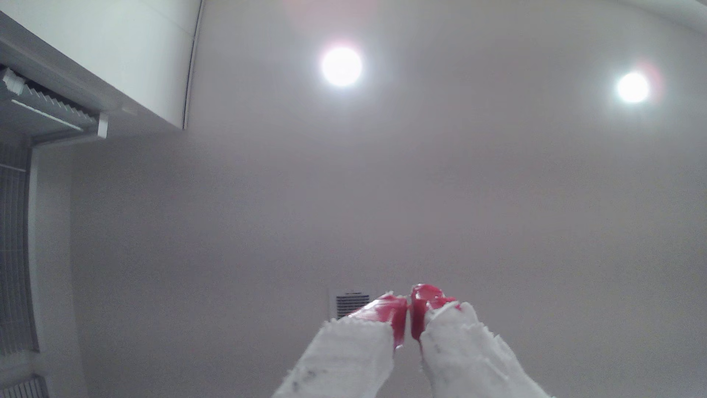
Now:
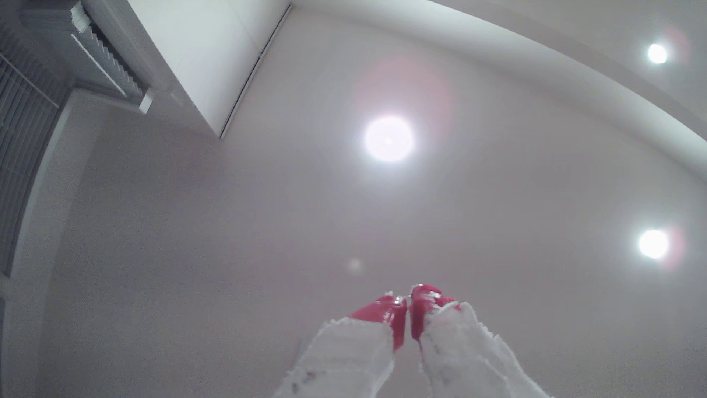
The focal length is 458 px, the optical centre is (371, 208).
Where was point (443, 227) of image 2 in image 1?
[427, 131]
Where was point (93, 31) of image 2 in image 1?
[30, 87]
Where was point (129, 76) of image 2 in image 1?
[79, 111]
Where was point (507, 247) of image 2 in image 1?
[496, 131]
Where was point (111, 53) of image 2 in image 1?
[54, 98]
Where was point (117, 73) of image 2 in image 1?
[66, 113]
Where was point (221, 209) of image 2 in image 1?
[208, 194]
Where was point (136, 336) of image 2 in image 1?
[174, 350]
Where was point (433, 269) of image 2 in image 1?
[432, 176]
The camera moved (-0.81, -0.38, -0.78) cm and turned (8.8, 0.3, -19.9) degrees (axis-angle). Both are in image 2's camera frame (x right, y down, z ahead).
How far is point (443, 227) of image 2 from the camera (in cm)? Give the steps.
Same point in image 1: (427, 131)
Lens distortion: small
Corrected for the turn = (427, 131) rotated by (-8.8, -0.3, 19.9) degrees = (435, 224)
Parallax in x = 435 - 443 = -8 px, too small to triangulate
Depth ≈ 36.2 cm
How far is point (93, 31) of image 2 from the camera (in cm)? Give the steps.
Same point in image 1: (30, 87)
Lens distortion: too large to triangulate
Depth ≈ 27.3 cm
